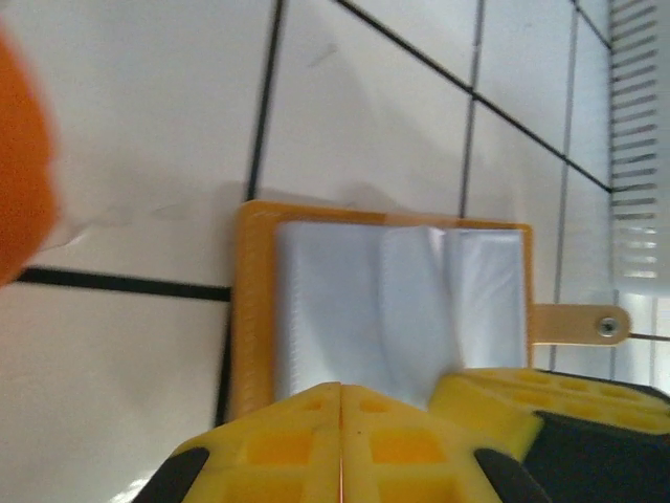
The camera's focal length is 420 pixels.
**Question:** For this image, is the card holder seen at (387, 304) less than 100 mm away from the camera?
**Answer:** no

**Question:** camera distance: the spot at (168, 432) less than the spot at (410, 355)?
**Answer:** yes

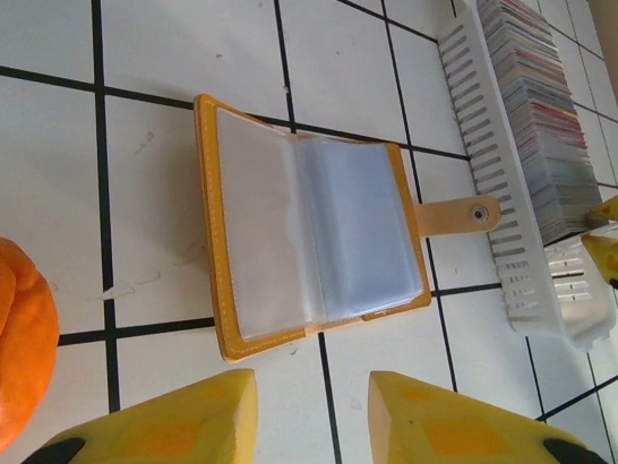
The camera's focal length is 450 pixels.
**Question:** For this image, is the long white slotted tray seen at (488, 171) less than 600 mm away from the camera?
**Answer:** yes

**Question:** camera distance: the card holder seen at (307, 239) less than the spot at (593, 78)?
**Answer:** yes

